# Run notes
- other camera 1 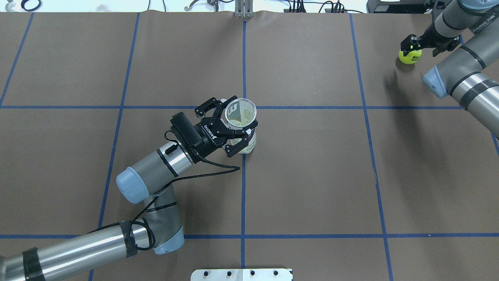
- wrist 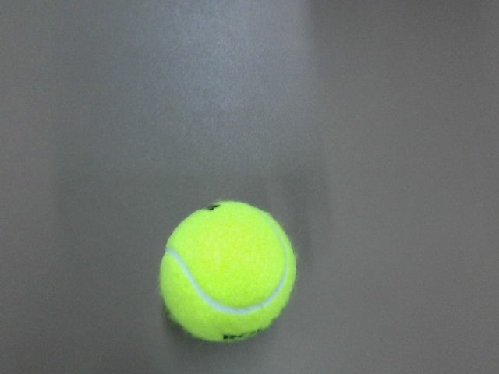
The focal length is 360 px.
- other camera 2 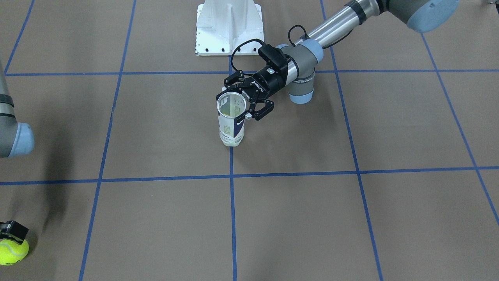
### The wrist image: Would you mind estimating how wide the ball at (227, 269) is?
I'd estimate 6 cm.

